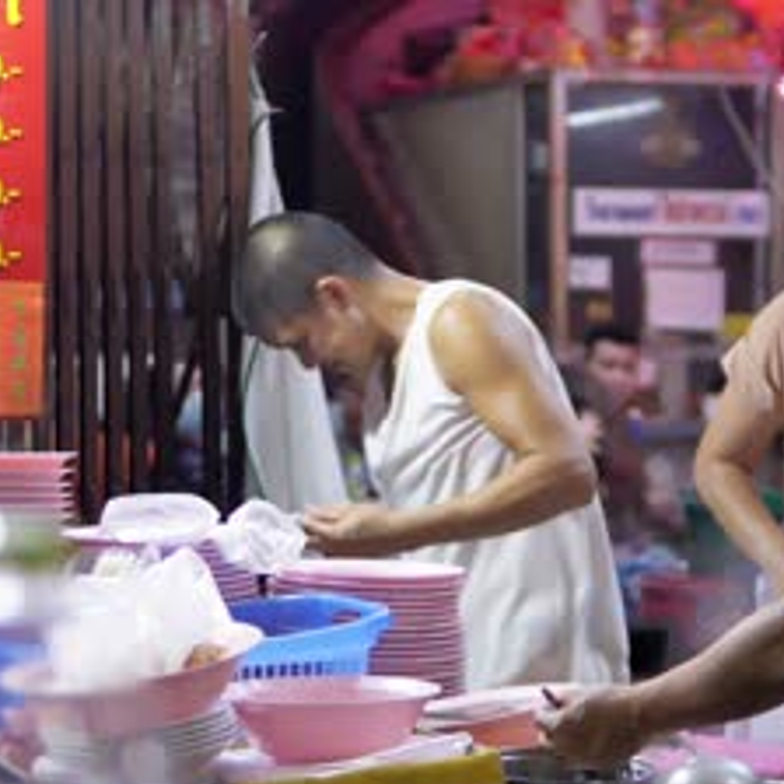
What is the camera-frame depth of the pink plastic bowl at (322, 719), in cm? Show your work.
Opposite edges: (230, 702), (439, 692)
True size across the line of sight ~ 22.8 cm
Size in pixels = sqrt((439 - 230)**2 + (702 - 692)**2) = 209 px
Focal length ~ 2190 px
Distance from the camera = focal length * true size / size in pixels = 2190 * 22.8 / 209 = 238.9 cm
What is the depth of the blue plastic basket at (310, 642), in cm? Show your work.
Opposite edges: (234, 619), (389, 612)
True size across the line of sight ~ 19.5 cm
Size in pixels = sqrt((389 - 234)**2 + (619 - 612)**2) = 155 px
Distance from the camera = focal length * true size / size in pixels = 2190 * 19.5 / 155 = 275.5 cm
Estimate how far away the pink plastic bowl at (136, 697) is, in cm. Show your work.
Opposite edges: (4, 686), (262, 634)
True size across the line of sight ~ 26.1 cm
Size in pixels = sqrt((262 - 4)**2 + (686 - 634)**2) = 263 px
Distance from the camera = focal length * true size / size in pixels = 2190 * 26.1 / 263 = 217.3 cm
